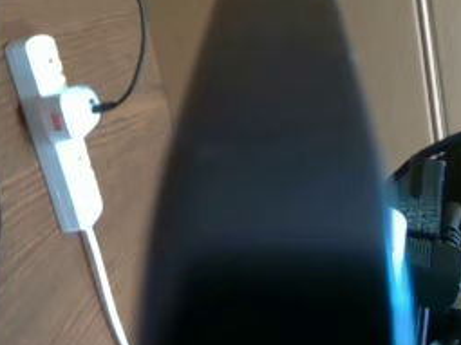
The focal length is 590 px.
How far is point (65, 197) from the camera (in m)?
0.607
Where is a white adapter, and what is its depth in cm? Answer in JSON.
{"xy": [56, 103], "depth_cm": 56.6}
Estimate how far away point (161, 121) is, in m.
0.949
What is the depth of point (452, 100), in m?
0.950
